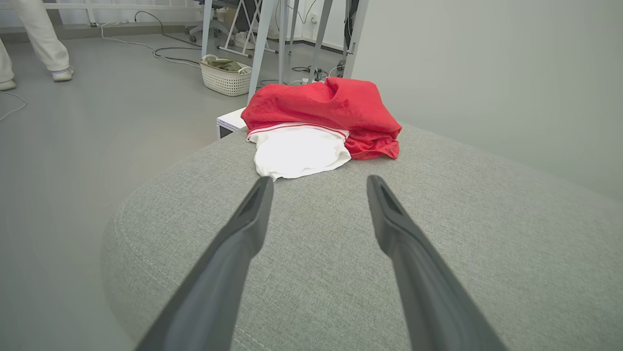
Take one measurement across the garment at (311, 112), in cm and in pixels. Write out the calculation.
Physical size ≈ 24.2 cm
Edges: (249, 103), (401, 126)
Size in pixels = sqrt((401 - 249)^2 + (126 - 103)^2) = 154 px
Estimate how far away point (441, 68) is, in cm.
64.1
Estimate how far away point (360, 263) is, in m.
0.23
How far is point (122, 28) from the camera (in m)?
2.17
